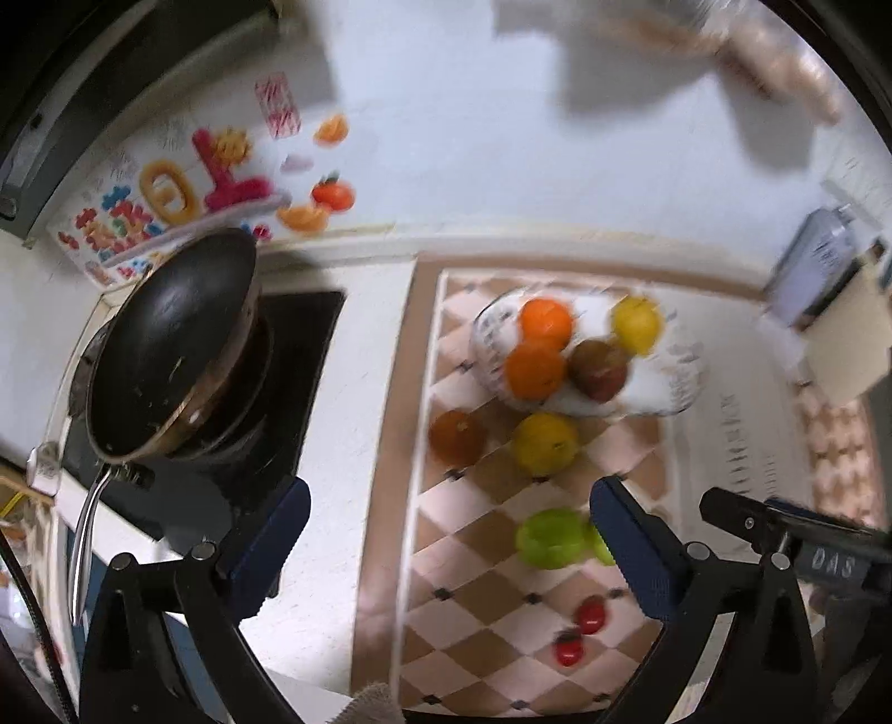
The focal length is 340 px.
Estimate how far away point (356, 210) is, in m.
0.42
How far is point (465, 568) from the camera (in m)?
0.29
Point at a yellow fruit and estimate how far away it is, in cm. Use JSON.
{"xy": [543, 441], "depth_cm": 28.3}
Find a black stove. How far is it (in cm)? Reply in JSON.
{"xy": [193, 501], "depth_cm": 32.6}
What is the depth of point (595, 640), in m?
0.24
